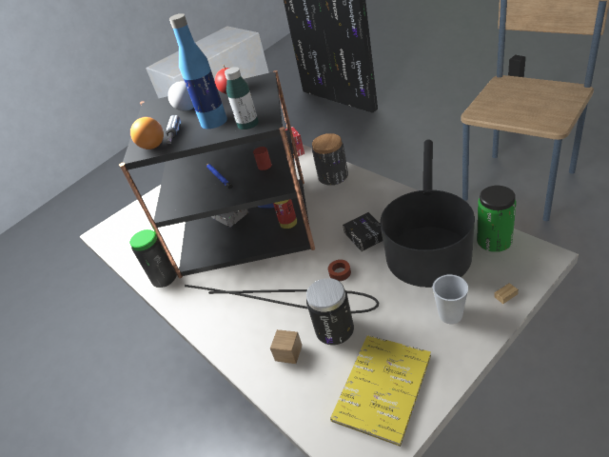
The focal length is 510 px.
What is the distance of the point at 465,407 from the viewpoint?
1.722 m

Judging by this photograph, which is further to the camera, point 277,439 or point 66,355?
point 66,355

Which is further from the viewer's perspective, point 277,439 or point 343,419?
point 277,439

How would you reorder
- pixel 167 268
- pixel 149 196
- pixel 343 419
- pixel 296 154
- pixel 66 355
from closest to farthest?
1. pixel 343 419
2. pixel 167 268
3. pixel 296 154
4. pixel 149 196
5. pixel 66 355

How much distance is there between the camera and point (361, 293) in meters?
1.125

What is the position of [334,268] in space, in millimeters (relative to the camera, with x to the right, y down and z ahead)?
(71, 95, 1198)

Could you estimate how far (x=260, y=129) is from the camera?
3.469 ft

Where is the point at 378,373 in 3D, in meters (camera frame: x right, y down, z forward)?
(0.140, 0.275, 0.963)

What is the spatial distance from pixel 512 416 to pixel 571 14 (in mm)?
1585

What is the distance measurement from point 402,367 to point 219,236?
61.8cm

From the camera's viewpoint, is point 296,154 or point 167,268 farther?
point 296,154

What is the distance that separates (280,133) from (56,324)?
1.882m

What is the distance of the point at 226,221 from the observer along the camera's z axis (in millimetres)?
1362

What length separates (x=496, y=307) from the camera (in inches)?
40.81

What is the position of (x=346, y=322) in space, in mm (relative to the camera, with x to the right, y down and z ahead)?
(84, 187, 1012)

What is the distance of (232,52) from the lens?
8.063ft

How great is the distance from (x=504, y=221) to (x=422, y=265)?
0.200 m

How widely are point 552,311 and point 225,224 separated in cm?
132.5

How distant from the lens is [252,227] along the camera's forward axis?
4.449 ft

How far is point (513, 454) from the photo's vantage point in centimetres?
158.2

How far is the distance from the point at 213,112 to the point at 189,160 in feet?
0.977

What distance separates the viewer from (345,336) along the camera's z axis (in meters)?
1.032

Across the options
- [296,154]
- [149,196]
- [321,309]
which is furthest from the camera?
[149,196]
